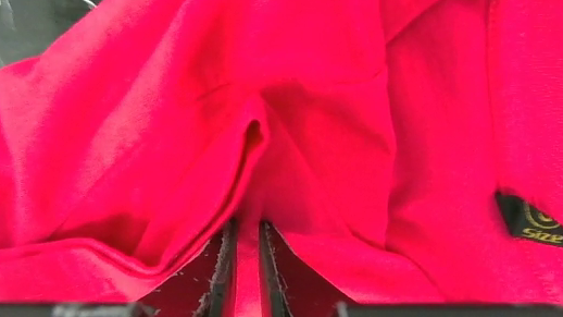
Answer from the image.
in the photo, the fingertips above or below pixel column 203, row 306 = above
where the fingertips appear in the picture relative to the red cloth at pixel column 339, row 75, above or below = below
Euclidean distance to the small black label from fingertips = 9.1 cm
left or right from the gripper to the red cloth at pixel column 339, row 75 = right
